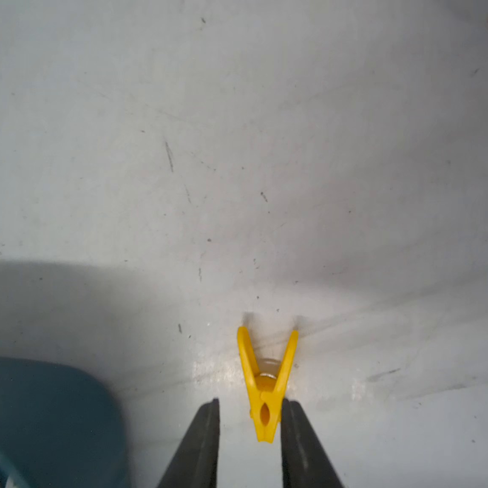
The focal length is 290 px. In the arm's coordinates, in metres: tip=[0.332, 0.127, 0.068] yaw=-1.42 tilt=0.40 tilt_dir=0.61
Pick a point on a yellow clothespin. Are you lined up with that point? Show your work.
Yellow clothespin: pixel (266, 384)
Where the gripper would land: (272, 349)
Gap right in the image ~ -0.002 m
Gap up in the image ~ -0.014 m
Image right, in the arm's axes = (cos(yaw), sin(yaw)) = (cos(-1.42), sin(-1.42)) = (0.150, -0.989)
Image up, in the arm's axes = (-sin(yaw), cos(yaw)) = (0.989, 0.150)
Move = gap right * image right + gap up * image up = -0.002 * (0.150, -0.989) + (-0.014) * (0.989, 0.150) = (-0.014, 0.000) m
Goal = tip + move = (0.332, 0.127) + (-0.014, 0.000) = (0.318, 0.127) m
Distance to move = sqrt((-0.014)**2 + 0.000**2) = 0.014 m
Lined up (within 0.02 m)? 0.014 < 0.02, so yes
